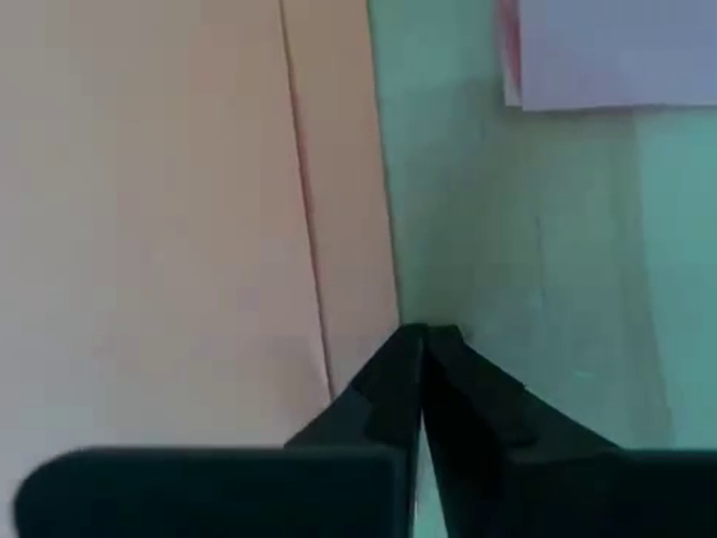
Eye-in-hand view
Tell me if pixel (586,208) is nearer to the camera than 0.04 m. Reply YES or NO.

NO

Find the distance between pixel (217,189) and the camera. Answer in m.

0.108 m

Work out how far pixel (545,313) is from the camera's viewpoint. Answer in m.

0.100 m

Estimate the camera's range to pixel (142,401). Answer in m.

0.115 m

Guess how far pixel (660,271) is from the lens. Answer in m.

0.096 m

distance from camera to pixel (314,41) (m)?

0.103 m

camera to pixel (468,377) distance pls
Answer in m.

0.076 m

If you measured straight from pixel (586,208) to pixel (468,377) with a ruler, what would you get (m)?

0.047 m

